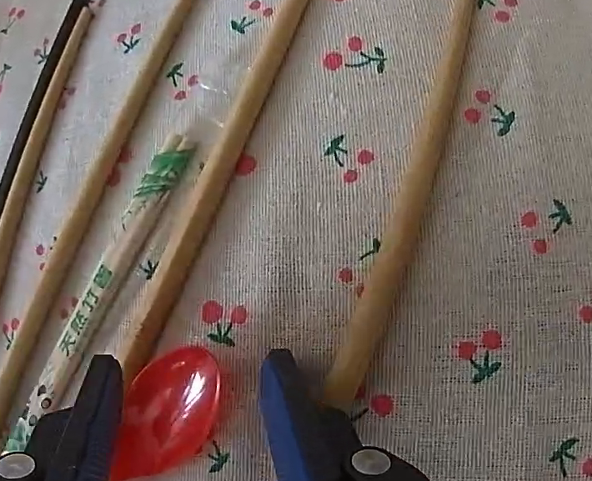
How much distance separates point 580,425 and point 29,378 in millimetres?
163

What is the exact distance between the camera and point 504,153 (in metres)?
0.12

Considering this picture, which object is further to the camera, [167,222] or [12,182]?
[12,182]

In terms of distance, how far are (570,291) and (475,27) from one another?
0.07 meters

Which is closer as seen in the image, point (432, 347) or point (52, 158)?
point (432, 347)

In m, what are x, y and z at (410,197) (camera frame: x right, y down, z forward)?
(0.028, -0.010, 0.122)

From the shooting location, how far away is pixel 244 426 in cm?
12.5

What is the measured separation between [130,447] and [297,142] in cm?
9.2

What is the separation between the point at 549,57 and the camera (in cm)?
11.5

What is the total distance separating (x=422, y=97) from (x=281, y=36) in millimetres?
45

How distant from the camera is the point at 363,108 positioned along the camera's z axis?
0.13 m

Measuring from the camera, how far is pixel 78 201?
153 millimetres

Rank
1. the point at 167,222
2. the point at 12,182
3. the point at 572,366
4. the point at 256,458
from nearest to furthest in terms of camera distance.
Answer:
the point at 572,366 → the point at 256,458 → the point at 167,222 → the point at 12,182

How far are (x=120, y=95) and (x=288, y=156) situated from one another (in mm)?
67

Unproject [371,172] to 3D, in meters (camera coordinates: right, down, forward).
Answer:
(0.019, -0.017, 0.128)

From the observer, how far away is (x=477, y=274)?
11.4cm

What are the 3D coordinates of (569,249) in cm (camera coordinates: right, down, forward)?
(6.3, 0.2, 10.6)

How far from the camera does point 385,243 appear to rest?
0.12 m

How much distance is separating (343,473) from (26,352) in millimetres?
121

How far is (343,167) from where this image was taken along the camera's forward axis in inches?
5.14

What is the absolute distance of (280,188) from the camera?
13.5 centimetres

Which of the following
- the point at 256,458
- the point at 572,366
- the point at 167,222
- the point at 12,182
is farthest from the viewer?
the point at 12,182

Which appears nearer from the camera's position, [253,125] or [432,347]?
[432,347]
